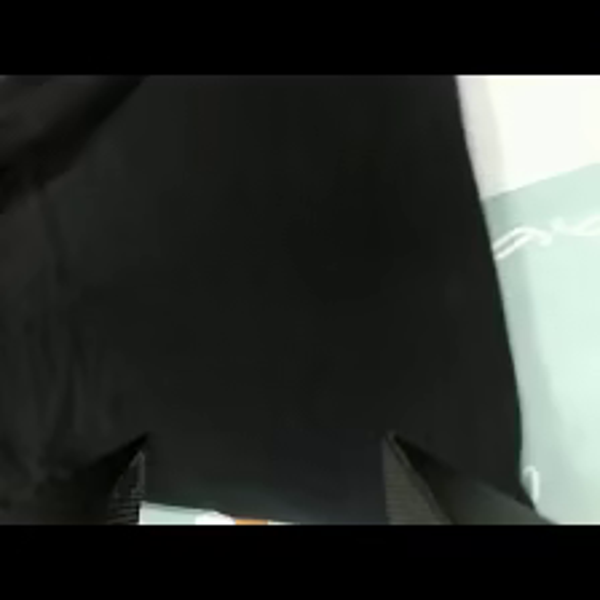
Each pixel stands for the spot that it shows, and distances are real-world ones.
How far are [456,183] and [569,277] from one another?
0.190 feet

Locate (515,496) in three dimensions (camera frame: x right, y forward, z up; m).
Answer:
(0.108, 0.260, -0.069)

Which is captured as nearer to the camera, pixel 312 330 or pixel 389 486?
pixel 389 486

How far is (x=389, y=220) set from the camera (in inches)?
10.40

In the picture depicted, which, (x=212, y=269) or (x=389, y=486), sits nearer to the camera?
(x=389, y=486)

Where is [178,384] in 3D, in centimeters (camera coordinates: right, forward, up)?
(-4.1, 30.2, -2.5)

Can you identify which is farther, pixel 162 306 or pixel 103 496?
pixel 162 306

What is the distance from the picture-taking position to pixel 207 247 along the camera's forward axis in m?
0.291

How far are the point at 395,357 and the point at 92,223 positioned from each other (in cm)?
16.4

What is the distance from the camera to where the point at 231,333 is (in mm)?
292

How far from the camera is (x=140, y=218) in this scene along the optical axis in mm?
300

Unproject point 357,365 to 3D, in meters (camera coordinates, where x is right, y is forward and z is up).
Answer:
(0.044, 0.277, -0.015)

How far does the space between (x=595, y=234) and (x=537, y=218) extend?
2.1 cm

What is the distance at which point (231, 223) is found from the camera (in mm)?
286

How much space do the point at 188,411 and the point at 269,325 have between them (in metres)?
0.060

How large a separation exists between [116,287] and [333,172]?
0.397 feet

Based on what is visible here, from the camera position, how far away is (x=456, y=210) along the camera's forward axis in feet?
0.840

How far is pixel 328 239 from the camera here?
0.274 m

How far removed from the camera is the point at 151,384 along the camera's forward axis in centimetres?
30.6

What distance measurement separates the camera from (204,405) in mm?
299
